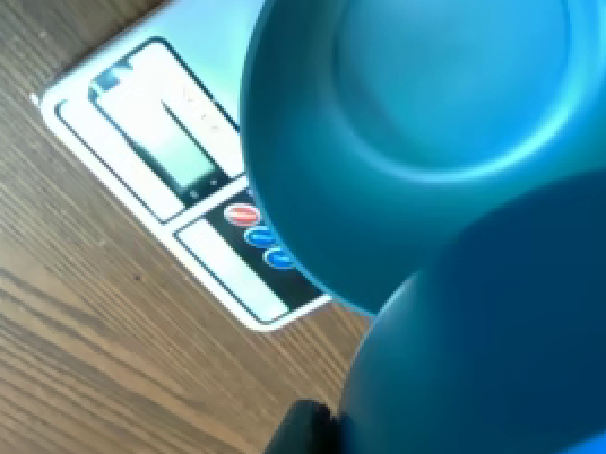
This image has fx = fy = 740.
1. Calculate the distance from the spot at 383,432 to the spot at 220,376. (Unit: mm)
325
2. Based on this photo, what's the distance between the spot at 288,398 and the spot at 195,229 (mm)?
127
3. When you look at this picture and think about how far things are from the camera, which would you say is nearer, the spot at 195,229 or the spot at 120,391?
spot at 195,229
4. How far is the spot at 220,376 from where the picture was taken (mm)?
390
5. Which is farther away in this picture, the spot at 218,328 or the spot at 383,432?
spot at 218,328
6. What's the depth to the spot at 288,398 (mm)?
404
7. How far back from the lens is the spot at 136,418 (mm)?
398
8. What's the straight distance from the spot at 136,418 over to the spot at 120,391 (mm)?
20
